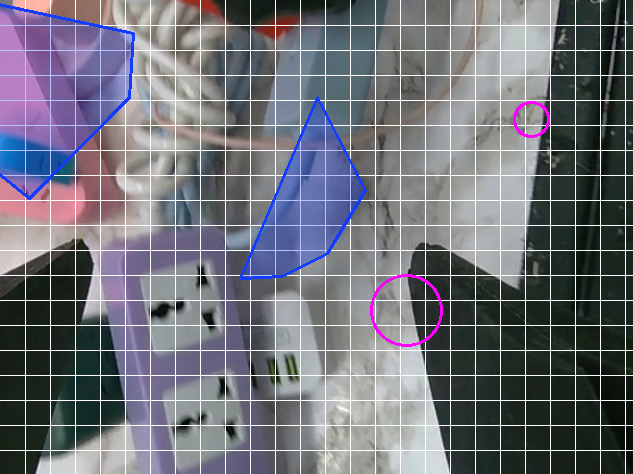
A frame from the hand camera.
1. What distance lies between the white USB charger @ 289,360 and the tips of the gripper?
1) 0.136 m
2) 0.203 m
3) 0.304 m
1
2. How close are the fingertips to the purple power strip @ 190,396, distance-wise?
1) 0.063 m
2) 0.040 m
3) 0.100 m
3
